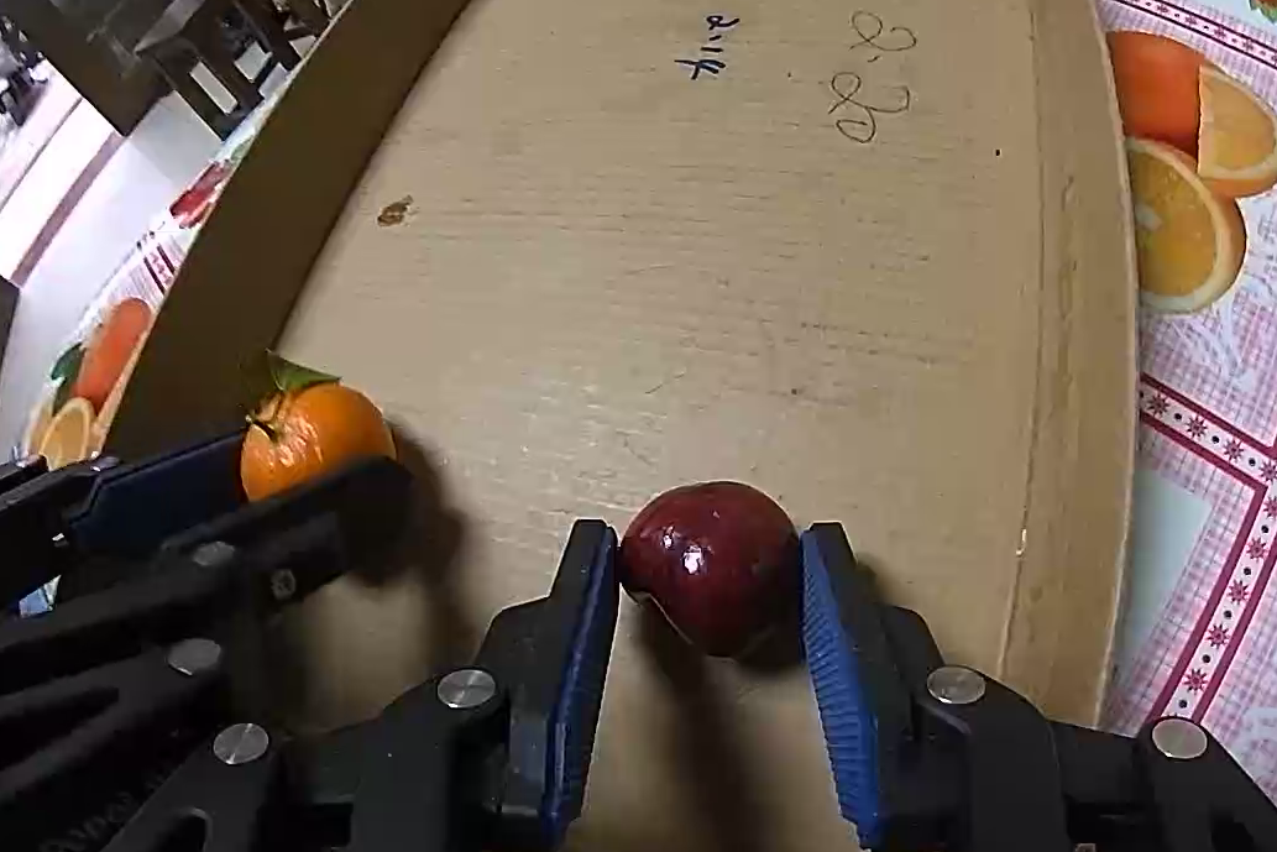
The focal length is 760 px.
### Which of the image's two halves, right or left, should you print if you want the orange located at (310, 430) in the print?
left

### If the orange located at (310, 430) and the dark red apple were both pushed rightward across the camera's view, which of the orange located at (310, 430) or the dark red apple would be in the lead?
the dark red apple

